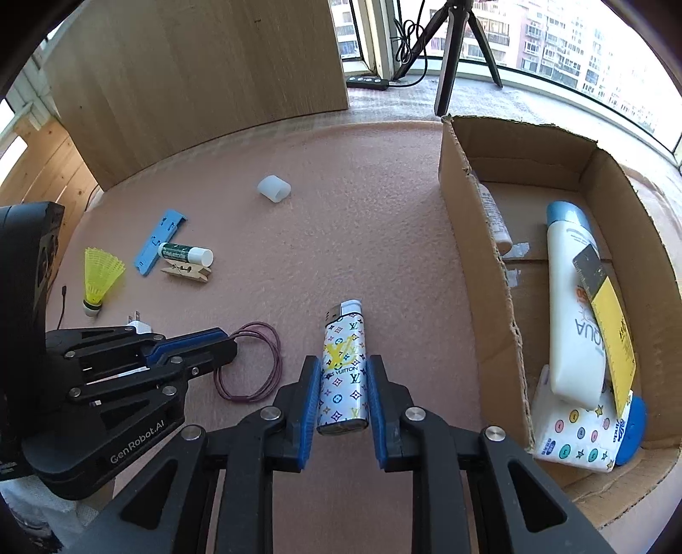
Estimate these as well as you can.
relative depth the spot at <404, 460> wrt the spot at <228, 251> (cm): -14.3
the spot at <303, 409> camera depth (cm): 8.3
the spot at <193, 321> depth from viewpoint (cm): 18.8
